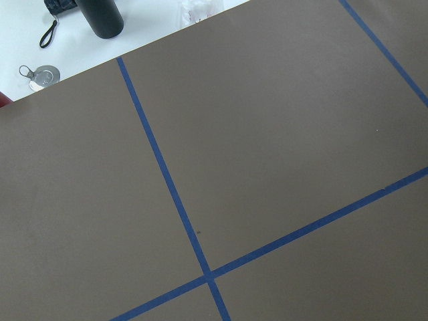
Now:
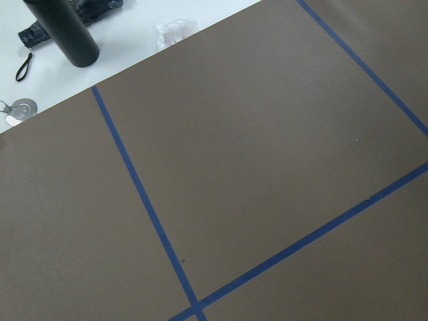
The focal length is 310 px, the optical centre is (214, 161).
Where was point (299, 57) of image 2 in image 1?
[326, 43]
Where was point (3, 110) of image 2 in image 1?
[27, 75]
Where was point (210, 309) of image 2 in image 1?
[222, 280]
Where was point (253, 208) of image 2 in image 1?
[269, 187]
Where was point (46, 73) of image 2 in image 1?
[70, 42]
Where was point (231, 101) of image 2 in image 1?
[254, 82]
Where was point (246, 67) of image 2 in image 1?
[272, 50]
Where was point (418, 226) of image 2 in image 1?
out of view
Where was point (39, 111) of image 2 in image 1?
[62, 78]
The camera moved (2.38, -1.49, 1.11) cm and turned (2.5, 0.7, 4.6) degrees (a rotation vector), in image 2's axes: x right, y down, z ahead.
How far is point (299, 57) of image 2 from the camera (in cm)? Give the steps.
Match in image 1: (326, 43)
Lens distortion: small
Corrected for the turn = (326, 43) rotated by (-2.5, -0.7, -4.6) degrees = (311, 50)
Disparity in x = 311 − 299 = 12 px
Pixels from centre = 311 − 214 = 97 px
Depth = (focal length × move right − pixels from centre × move ahead) / disparity = (310 × 2.38 − 97 × 1.11) / 12 = (737.8 − 107.67) / 12 = 630.13 / 12 = 52.5 cm
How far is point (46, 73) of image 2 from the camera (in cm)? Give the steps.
Match in image 1: (70, 42)
Lens distortion: small
Corrected for the turn = (70, 42) rotated by (-2.5, -0.7, -4.6) degrees = (59, 68)
Disparity in x = 59 − 46 = 13 px
Pixels from centre = 59 − 214 = -155 px
Depth = (focal length × move right − pixels from centre × move ahead) / disparity = (310 × 2.38 − (-155) × 1.11) / 13 = (737.8 − (-172.05)) / 13 = 909.85 / 13 = 70.0 cm
